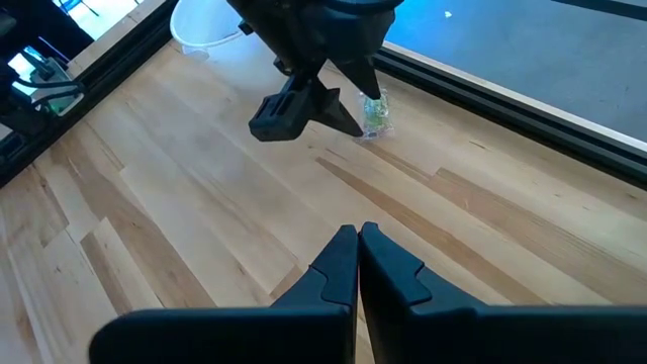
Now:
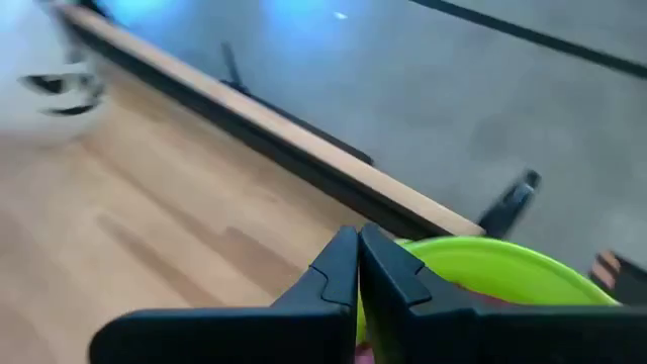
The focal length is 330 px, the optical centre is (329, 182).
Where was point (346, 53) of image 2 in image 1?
[455, 51]
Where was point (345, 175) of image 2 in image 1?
[561, 123]
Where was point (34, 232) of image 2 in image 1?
[266, 169]
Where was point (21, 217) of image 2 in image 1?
[254, 158]
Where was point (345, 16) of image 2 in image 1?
[451, 15]
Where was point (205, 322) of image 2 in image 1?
on the gripper
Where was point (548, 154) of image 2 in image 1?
out of view
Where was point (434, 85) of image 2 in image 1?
[555, 81]
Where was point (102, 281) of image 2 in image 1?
[329, 208]
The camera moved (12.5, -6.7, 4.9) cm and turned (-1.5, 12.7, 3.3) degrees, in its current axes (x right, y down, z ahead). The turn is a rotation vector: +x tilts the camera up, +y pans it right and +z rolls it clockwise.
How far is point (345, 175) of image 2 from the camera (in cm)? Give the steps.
Same point in image 1: (561, 123)
Lens distortion: small
Without the rotation = (561, 123) rotated by (1.5, -12.7, -3.3) degrees = (463, 111)
Disparity in x = 463 - 345 = 118 px
Pixels from centre = 463 - 329 = 134 px
Depth = (focal length * move right - pixels from centre * move ahead) / disparity = (330 * 12.5 - 134 * 4.9) / 118 = (4125 - 656.6) / 118 = 3468.4 / 118 = 29.4 cm
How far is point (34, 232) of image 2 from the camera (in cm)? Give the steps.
Same point in image 1: (266, 169)
Lens distortion: small
Without the rotation = (266, 169) rotated by (1.5, -12.7, -3.3) degrees = (184, 165)
Disparity in x = 184 - 34 = 150 px
Pixels from centre = 184 - 329 = -145 px
Depth = (focal length * move right - pixels from centre * move ahead) / disparity = (330 * 12.5 - (-145) * 4.9) / 150 = (4125 - (-710.5)) / 150 = 4835.5 / 150 = 32.2 cm
